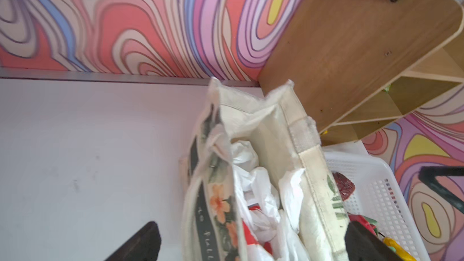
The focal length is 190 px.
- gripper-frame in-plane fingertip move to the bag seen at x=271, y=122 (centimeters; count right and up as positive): 3.1, -3.7
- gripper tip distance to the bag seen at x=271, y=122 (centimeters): 20.2
